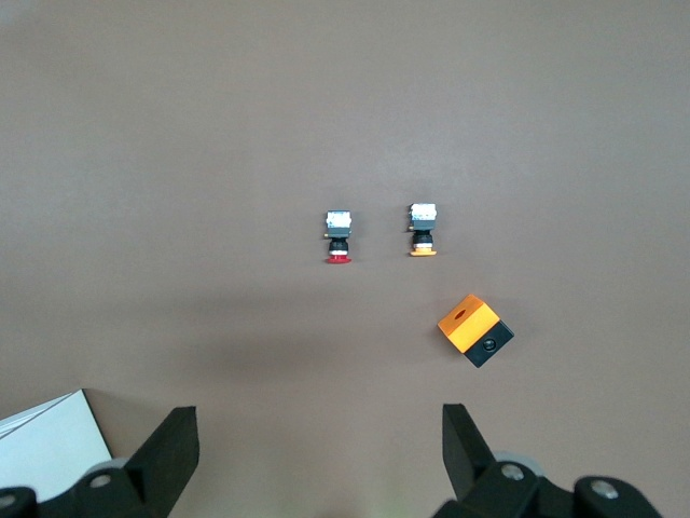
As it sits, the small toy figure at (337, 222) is 30 millimeters tall.
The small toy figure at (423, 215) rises 28 millimeters from the table.
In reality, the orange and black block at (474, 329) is 90 millimeters wide.
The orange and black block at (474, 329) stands 77 millimeters high.
